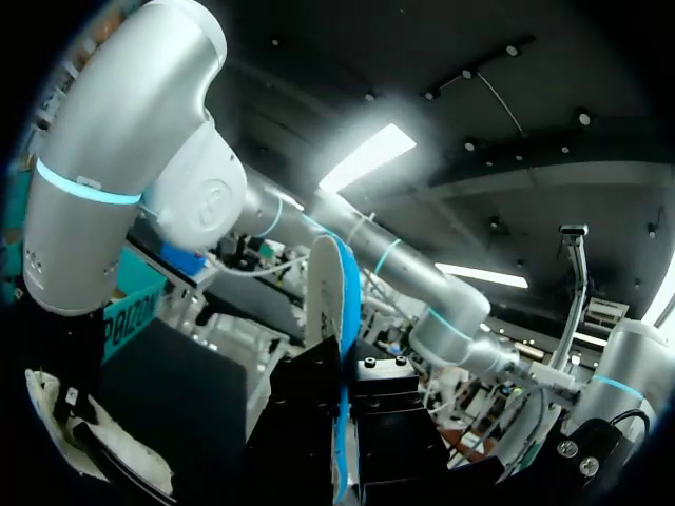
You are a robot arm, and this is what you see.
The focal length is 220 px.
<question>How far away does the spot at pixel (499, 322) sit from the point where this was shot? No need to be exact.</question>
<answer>around 455 cm</answer>
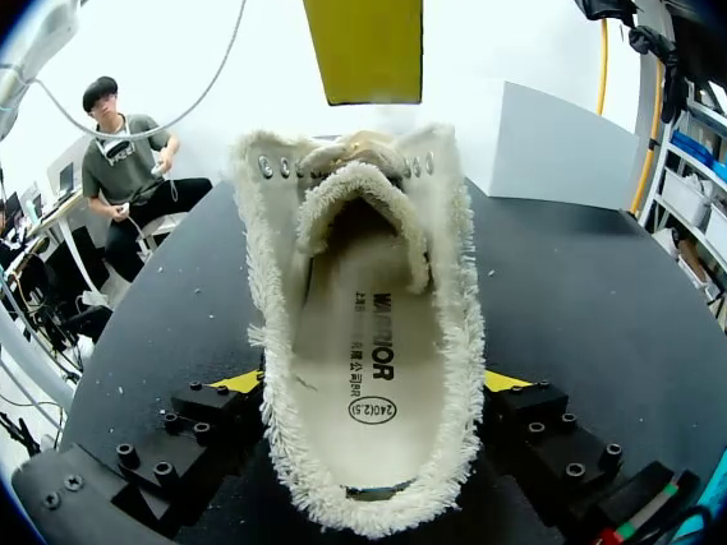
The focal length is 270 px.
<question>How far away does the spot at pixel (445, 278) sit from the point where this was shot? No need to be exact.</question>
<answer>around 9 cm</answer>
